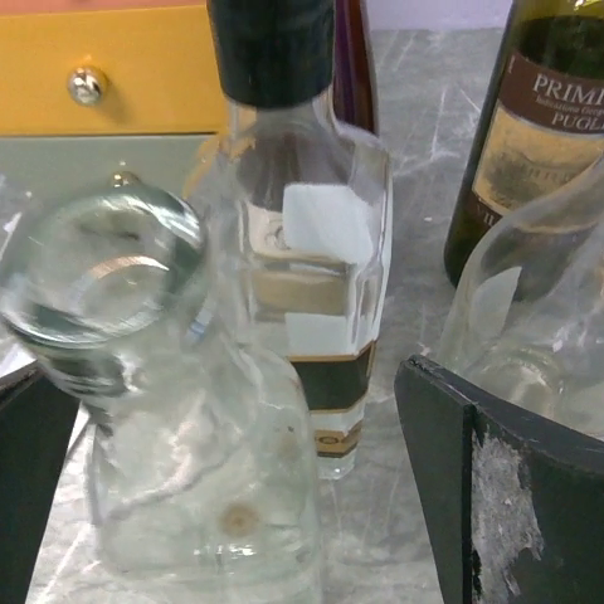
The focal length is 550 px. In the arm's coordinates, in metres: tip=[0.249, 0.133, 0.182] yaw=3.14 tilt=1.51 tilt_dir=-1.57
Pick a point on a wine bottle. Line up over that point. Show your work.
Wine bottle: at (584, 49)
Spot straight below the gripper: (238, 368)
Offset right in the picture ≈ 0.140 m
Offset up in the picture ≈ 0.141 m
Picture right, in the arm's axes = (cos(yaw), sin(yaw)) = (cos(3.14), sin(3.14)) = (-1.000, 0.002)
Picture up, in the arm's axes = (-sin(yaw), cos(yaw)) = (-0.002, -1.000)
Move = offset right × picture right + offset up × picture up = 0.140 × (-1.000, 0.002) + 0.141 × (-0.002, -1.000) = (-0.140, -0.141) m
Target = tip + move = (0.249, 0.133) + (-0.140, -0.141) = (0.109, -0.008) m
Distance to move = √((-0.140)² + (-0.141)²) = 0.199 m
Lined up already (within 0.02 m)? 0.199 ≥ 0.02, so no
